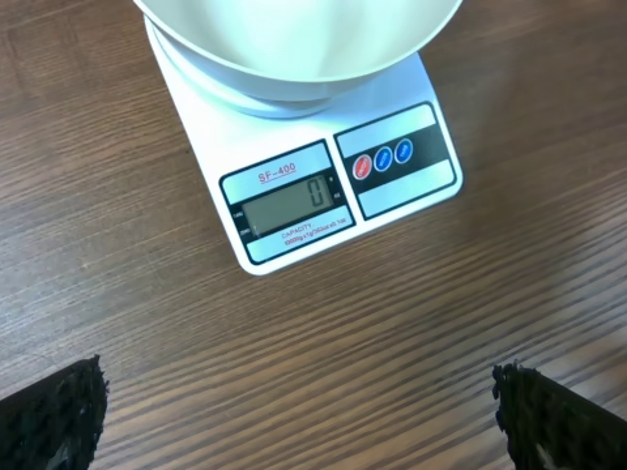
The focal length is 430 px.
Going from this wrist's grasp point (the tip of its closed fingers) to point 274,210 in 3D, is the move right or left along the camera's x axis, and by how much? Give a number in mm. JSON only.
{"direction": "left", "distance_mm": 21}

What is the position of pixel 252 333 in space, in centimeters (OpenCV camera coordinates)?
(-3.7, 6.1, 26.0)

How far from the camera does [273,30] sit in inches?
9.43

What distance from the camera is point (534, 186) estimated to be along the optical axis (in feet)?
0.976

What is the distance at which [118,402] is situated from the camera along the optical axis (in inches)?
9.65

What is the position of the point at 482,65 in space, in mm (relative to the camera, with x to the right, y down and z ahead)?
(119, -119, 298)

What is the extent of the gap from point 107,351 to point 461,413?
22.6cm

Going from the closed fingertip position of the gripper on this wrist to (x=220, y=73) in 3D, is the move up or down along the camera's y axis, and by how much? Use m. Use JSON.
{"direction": "up", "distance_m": 0.102}

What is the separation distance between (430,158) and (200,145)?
0.458 feet

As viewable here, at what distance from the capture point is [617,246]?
12.00 inches

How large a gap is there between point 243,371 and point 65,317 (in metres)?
0.108

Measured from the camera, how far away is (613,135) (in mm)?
311

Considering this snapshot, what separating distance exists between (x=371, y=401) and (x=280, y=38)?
0.227m

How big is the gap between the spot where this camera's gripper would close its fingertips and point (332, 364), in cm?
17.8

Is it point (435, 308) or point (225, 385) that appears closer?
point (225, 385)

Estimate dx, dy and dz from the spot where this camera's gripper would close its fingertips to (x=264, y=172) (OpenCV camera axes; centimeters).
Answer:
(-2.7, -7.0, 15.1)

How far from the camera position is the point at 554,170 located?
0.987 ft

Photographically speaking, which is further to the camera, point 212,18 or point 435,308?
point 435,308

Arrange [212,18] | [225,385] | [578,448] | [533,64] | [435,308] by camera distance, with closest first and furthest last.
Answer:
[578,448]
[212,18]
[225,385]
[435,308]
[533,64]

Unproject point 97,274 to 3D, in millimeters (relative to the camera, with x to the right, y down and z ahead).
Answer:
(-127, 24, 248)

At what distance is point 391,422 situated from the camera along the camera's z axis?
270 mm

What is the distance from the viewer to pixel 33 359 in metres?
0.240

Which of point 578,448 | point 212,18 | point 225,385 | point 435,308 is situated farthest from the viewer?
point 435,308

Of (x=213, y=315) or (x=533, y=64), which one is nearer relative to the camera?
(x=213, y=315)

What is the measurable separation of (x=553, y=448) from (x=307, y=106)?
19.3 centimetres

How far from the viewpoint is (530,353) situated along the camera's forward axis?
288 mm

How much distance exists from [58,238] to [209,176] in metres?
0.097
